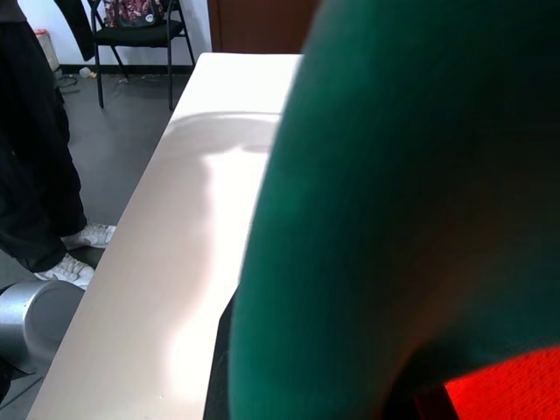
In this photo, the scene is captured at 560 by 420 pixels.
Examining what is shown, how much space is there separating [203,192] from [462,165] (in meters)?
0.303

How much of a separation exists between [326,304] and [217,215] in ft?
0.871

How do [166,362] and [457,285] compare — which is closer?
[457,285]

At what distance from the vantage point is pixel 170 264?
27.7cm

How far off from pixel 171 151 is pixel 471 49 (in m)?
0.375

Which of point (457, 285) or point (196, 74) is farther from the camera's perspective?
point (196, 74)

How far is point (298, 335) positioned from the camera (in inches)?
2.39

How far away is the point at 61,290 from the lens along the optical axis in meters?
0.387

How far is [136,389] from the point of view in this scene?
208 mm

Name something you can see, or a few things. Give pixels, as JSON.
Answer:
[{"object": "chair", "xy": [141, 36]}]

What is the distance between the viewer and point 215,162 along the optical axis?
38.0 cm

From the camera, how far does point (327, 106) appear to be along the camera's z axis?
56 millimetres

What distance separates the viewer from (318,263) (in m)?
0.059

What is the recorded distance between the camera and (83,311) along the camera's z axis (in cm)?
24.6

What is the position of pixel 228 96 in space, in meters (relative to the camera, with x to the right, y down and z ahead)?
(-0.068, -0.163, 0.495)

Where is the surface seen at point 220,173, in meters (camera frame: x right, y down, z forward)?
(-0.058, -0.038, 0.365)

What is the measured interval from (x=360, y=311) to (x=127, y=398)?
0.652ft
